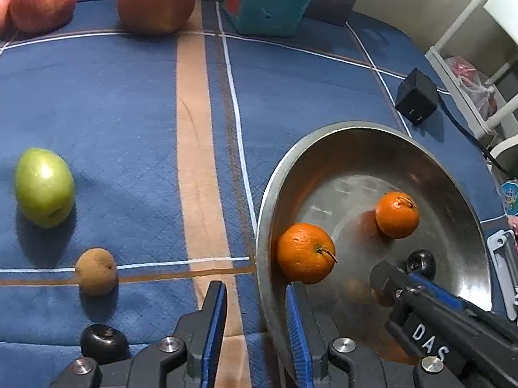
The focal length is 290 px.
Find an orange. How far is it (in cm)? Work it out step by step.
Location: (305, 254)
Endpoints: (284, 232), (327, 275)
Apparent size = sqrt((327 - 284)^2 + (275 - 232)^2) = 61 px
True size: about 3.6 cm
Depth = focal length * true size / apparent size = 290 * 3.6 / 61 = 17.1 cm
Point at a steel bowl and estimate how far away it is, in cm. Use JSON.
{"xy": [331, 180], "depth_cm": 22.1}
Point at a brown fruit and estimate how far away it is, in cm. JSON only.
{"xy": [95, 267], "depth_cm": 13.5}
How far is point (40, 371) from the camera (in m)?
0.116
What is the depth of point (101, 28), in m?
0.222
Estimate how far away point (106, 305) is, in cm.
14.6
